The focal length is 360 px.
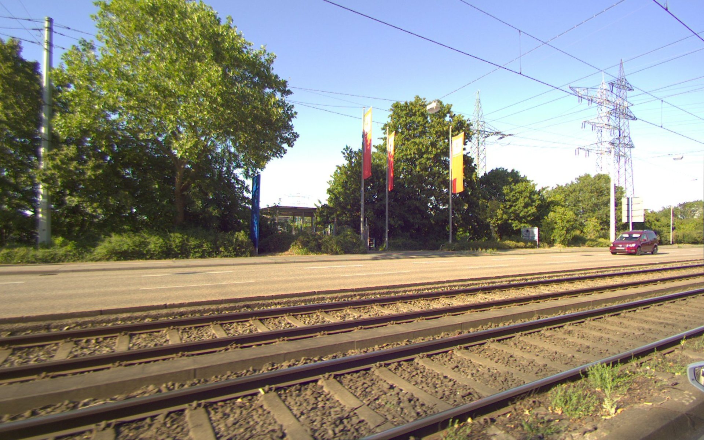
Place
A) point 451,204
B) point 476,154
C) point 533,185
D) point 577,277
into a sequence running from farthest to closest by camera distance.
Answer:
1. point 476,154
2. point 533,185
3. point 451,204
4. point 577,277

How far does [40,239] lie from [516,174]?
1658 inches

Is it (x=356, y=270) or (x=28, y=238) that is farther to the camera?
(x=28, y=238)

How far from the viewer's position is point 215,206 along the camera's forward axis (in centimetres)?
2369

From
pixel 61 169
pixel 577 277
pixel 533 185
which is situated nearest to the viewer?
pixel 577 277

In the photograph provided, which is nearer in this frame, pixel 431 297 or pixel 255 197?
pixel 431 297

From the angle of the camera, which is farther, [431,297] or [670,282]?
[670,282]

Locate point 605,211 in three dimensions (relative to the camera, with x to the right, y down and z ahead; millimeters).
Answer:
(35679, -1542, 51398)

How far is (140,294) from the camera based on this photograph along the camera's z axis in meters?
8.67

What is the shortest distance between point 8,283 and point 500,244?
3104cm

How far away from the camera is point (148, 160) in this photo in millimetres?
23320

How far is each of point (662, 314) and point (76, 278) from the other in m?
16.3

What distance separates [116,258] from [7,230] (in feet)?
25.1

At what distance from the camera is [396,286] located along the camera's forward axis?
9401 millimetres

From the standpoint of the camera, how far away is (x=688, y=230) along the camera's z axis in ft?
182

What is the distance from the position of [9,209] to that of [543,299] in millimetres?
22806

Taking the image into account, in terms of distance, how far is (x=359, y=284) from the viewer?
10.1 meters

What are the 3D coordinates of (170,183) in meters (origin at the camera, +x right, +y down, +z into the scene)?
(-11.76, -2.36, 23.01)

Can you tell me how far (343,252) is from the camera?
24.0 meters

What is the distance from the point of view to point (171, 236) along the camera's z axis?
19.0 meters

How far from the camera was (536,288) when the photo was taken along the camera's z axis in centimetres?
1069

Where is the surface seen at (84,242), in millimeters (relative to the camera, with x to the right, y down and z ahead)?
(-13716, 950, 18340)

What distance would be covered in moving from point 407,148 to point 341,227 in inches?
389
